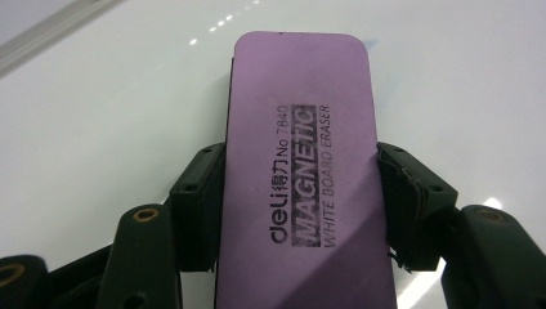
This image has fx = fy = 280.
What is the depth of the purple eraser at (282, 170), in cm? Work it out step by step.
Actual size ≈ 4.5 cm
Opposite edges: (225, 170), (377, 170)
Apparent size = 377 − 225 = 152 px
Depth = focal length × actual size ÷ apparent size = 280 × 4.5 ÷ 152 = 8.3 cm
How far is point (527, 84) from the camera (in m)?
0.133
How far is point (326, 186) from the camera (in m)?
0.082
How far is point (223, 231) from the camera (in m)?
0.078
